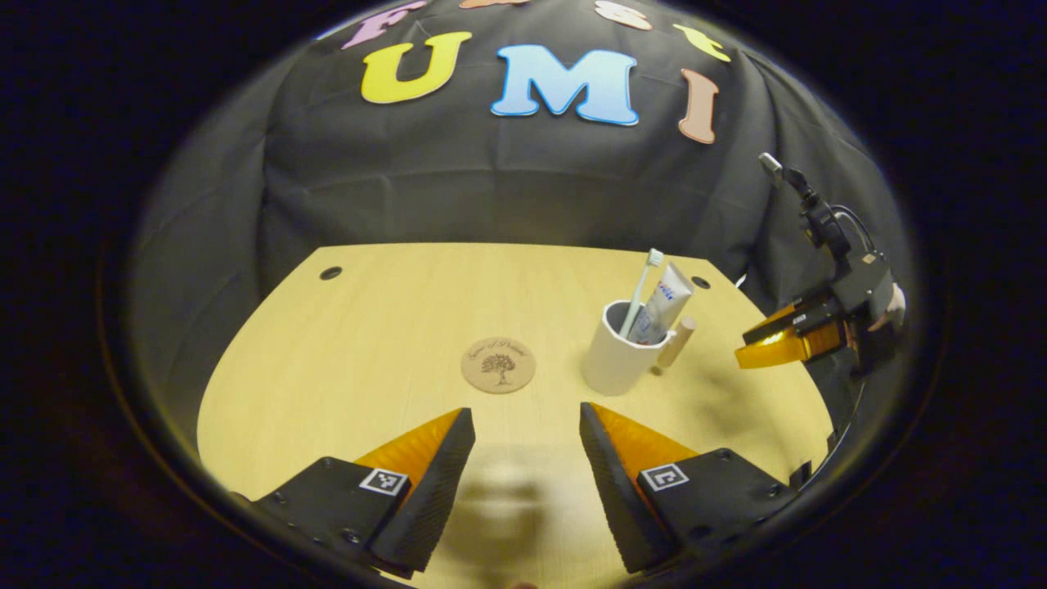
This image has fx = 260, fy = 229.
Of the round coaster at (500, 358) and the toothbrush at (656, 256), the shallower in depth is the toothbrush.
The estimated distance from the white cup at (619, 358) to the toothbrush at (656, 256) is 127 millimeters.
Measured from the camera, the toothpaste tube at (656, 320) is 221 millimeters away.
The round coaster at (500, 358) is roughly 96 millimeters across.
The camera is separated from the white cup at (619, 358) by 248 millimeters.
